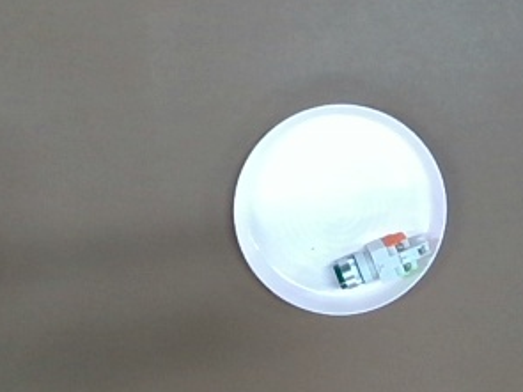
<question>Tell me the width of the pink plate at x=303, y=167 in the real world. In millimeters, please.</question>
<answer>about 188 millimeters</answer>
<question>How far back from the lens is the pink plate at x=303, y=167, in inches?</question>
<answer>about 23.9 inches</answer>
